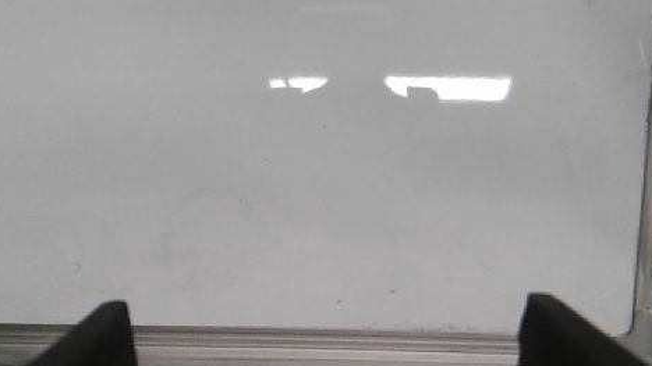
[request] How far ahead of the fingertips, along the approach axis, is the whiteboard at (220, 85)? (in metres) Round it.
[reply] 0.16 meters
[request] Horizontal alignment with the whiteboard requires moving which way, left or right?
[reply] left
